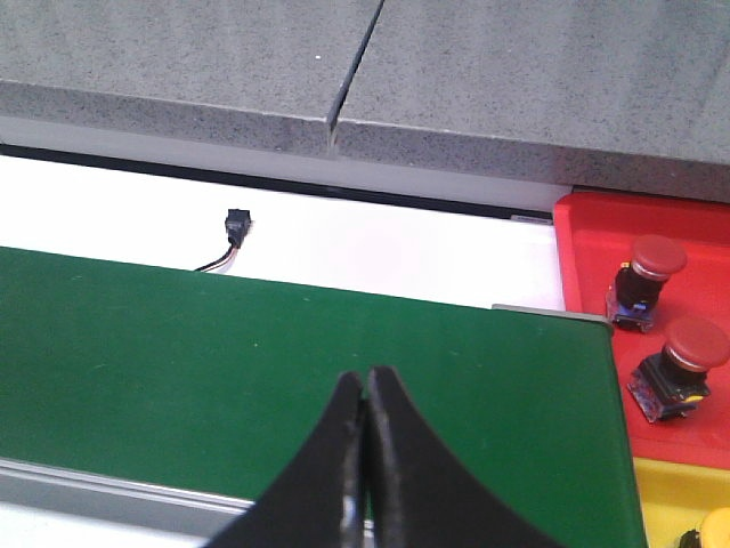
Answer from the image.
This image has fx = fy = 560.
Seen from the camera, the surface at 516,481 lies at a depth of 30.0 cm.
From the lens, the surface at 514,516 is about 6.6 cm away.
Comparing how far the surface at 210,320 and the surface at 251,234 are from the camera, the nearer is the surface at 210,320.
